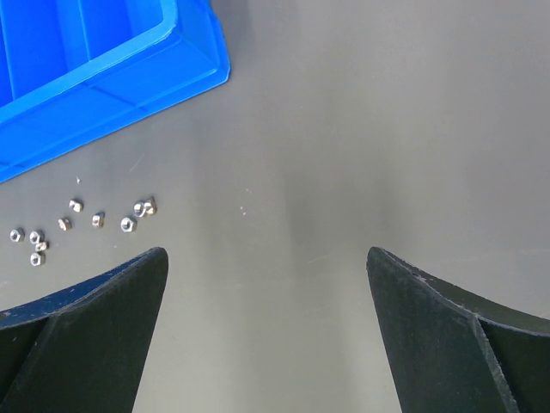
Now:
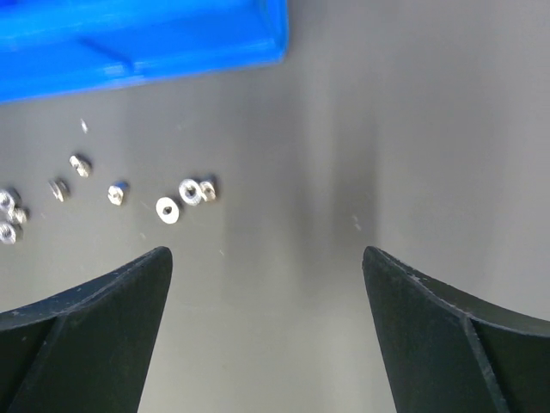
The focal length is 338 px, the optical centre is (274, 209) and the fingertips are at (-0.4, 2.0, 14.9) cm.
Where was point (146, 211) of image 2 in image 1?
[116, 228]
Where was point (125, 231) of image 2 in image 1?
[104, 245]
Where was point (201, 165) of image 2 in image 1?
[152, 188]
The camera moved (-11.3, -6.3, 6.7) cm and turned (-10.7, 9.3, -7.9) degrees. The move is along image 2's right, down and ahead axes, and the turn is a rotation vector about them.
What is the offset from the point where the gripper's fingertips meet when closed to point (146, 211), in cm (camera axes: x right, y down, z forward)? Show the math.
Match in image 1: (116, 228)
Lens distortion: small
Corrected for the turn = (116, 228) rotated by (10.7, -9.3, 7.9) degrees = (43, 135)
Parallax in x = 43 − 146 = -103 px
Pixels from centre = 43 − 274 = -231 px
Depth = (focal length × move right − pixels from centre × move ahead) / parallax = (338 × (-11.3) − (-231) × 6.7) / (-103) = (-3819.4 − (-1547.7)) / (-103) = -2271.7 / (-103) = 22.1 cm
Right of the camera = (x − centre x) × depth / focal length = (146 − 274) × 22.1 / 338 = -8.4 cm
Down from the camera = (y − centre y) × depth / focal length = (211 − 209) × 22.1 / 338 = 0.1 cm
Offset = (right, down, depth) − fingertips = (-8.4, 0.1, 22.1) − (-0.4, 2.0, 14.9) = (-8.0, -1.9, 7.2) cm
Is that point where the fingertips would close? no
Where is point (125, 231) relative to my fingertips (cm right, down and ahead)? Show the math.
Match in image 1: (104, 245)
Lens distortion: small
Corrected for the turn = (104, 245) rotated by (10.7, -9.3, 7.9) degrees = (28, 152)
Parallax in x = 28 − 125 = -97 px
Pixels from centre = 28 − 274 = -246 px
Depth = (focal length × move right − pixels from centre × move ahead) / parallax = (338 × (-11.3) − (-246) × 6.7) / (-97) = (-3819.4 − (-1648.2)) / (-97) = -2171.2 / (-97) = 22.4 cm
Right of the camera = (x − centre x) × depth / focal length = (125 − 274) × 22.4 / 338 = -9.9 cm
Down from the camera = (y − centre y) × depth / focal length = (231 − 209) × 22.4 / 338 = 1.5 cm
Offset = (right, down, depth) − fingertips = (-9.9, 1.5, 22.4) − (-0.4, 2.0, 14.9) = (-9.5, -0.5, 7.5) cm
Is that point where the fingertips would close? no
